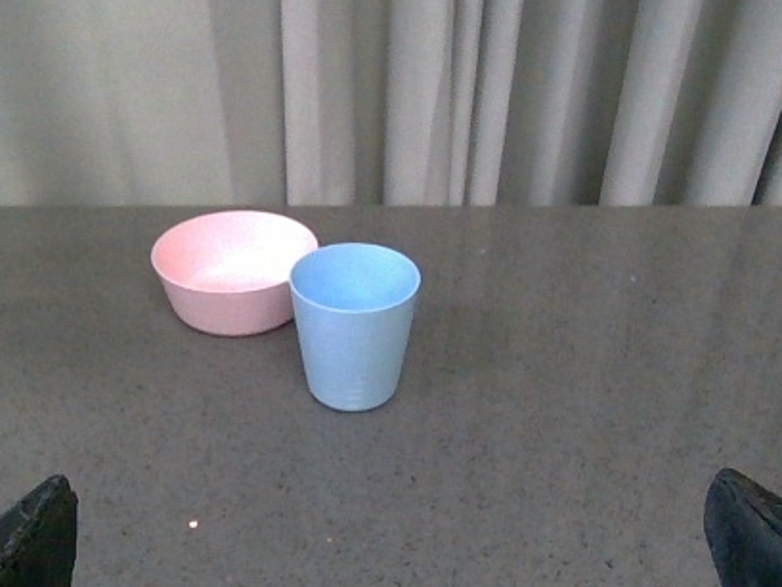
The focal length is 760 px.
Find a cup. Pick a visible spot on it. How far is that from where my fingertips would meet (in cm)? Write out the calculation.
Where the fingertips would meet: at (385, 493), depth ≈ 10.0 cm
Cup: at (352, 289), depth ≈ 48.5 cm
Ahead = object depth - fingertip depth = 48.5 - 10.0 = 38.5 cm
Right of the fingertips ≈ 0.9 cm
Down from the fingertips ≈ -4.3 cm
Total distance = sqrt(ahead^2 + right^2 + down^2) = sqrt(38.5^2 + 0.9^2 + (-4.3)^2) = 38.7 cm
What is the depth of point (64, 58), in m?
0.660
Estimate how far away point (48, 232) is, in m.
0.676
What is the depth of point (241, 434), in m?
0.453
